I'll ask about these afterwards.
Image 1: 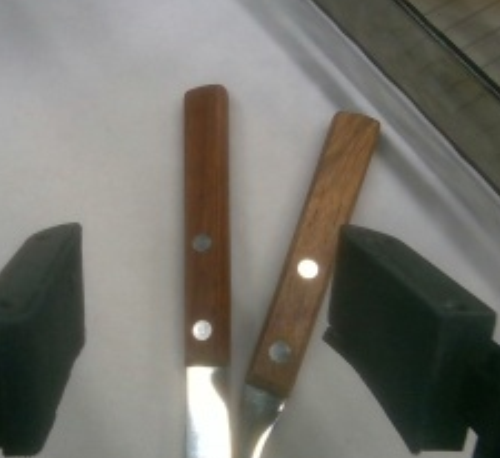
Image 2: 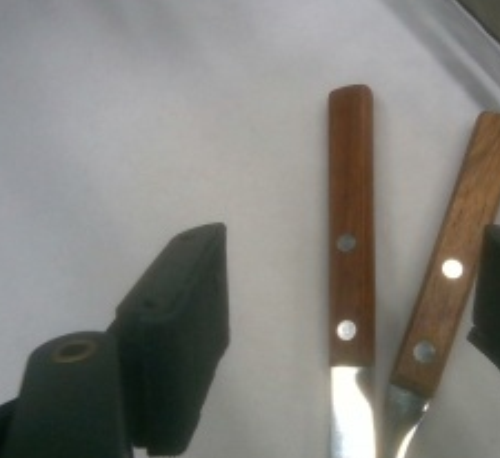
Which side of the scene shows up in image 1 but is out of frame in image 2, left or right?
Right.
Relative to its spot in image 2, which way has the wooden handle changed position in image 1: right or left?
Left.
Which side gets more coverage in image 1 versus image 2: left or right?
Right.
